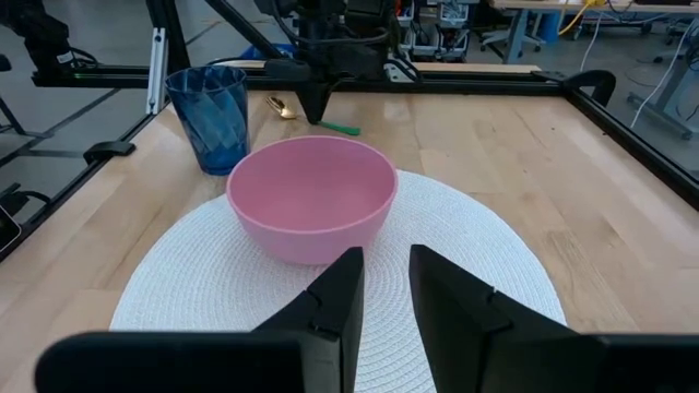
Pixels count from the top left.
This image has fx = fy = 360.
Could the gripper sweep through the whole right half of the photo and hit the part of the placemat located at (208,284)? no
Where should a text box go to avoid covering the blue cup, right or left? right
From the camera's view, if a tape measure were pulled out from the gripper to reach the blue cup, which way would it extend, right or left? left
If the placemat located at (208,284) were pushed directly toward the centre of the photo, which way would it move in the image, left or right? right
